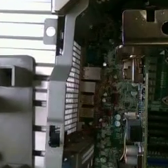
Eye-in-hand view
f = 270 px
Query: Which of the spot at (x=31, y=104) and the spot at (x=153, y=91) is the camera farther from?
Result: the spot at (x=31, y=104)
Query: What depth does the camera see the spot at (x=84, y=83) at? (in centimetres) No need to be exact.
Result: roughly 36 centimeters
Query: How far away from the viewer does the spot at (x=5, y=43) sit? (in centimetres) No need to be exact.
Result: roughly 44 centimeters
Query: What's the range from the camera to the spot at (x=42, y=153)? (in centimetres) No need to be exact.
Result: roughly 42 centimeters
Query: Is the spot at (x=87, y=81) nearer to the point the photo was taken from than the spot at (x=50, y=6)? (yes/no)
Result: yes
